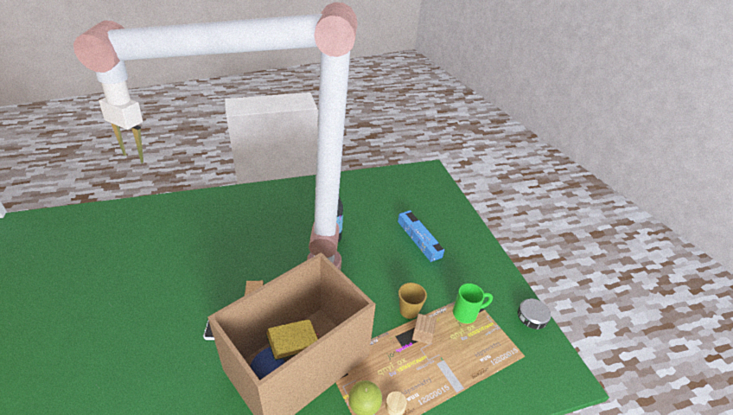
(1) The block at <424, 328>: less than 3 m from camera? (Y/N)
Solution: Y
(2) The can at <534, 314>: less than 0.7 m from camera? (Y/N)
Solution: N
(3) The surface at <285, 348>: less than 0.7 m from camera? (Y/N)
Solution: N
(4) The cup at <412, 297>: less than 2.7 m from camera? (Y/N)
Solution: Y
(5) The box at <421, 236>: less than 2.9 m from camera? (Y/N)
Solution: Y
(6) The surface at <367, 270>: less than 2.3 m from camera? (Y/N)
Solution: Y
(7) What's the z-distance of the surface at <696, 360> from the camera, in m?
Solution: 2.13 m
